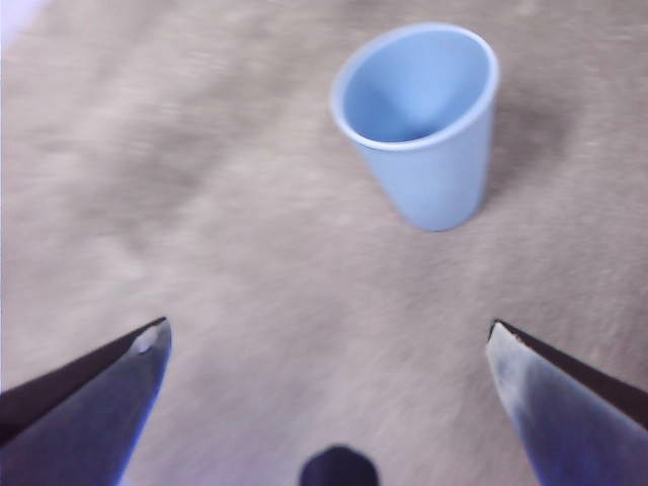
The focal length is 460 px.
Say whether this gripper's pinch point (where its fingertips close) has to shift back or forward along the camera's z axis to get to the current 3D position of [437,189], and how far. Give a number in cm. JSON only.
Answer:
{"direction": "forward", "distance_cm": 11.0}

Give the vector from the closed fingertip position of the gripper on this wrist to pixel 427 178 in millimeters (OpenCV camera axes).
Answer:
(49, -58, 98)

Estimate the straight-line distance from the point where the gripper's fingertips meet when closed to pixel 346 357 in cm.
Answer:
15.9

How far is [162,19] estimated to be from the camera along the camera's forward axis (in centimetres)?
56.5

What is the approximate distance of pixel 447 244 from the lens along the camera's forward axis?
0.299 m

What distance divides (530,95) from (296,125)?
0.187 metres

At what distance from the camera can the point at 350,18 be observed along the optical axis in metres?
0.443

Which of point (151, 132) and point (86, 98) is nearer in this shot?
point (151, 132)

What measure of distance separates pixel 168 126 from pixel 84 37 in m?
0.281

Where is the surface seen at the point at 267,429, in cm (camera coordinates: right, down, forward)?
(-3.9, 11.5, 28.1)

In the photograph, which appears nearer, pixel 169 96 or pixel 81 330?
pixel 81 330

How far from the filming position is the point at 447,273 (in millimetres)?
289

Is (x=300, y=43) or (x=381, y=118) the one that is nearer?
(x=381, y=118)

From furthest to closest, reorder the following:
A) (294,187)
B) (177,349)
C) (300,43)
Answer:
(300,43), (294,187), (177,349)

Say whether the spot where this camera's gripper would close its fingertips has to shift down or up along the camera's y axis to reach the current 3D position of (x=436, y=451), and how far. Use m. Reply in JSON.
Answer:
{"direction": "down", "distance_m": 0.086}

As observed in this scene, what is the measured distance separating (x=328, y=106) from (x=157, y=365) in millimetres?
319

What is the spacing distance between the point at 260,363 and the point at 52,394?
0.737 feet

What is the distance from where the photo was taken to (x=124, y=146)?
0.469 metres

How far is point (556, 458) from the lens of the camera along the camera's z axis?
0.101m

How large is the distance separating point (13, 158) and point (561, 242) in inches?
22.67

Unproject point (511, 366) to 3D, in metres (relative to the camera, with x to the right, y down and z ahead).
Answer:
(0.046, 0.032, 0.117)

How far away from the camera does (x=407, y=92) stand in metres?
0.274

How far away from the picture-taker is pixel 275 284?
1.080 feet

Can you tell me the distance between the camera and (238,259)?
0.351 meters

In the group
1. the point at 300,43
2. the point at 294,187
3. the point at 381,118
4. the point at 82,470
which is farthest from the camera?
the point at 300,43

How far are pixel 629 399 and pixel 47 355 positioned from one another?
405 millimetres

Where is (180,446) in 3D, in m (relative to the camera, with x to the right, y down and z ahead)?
(-0.097, 0.131, 0.294)
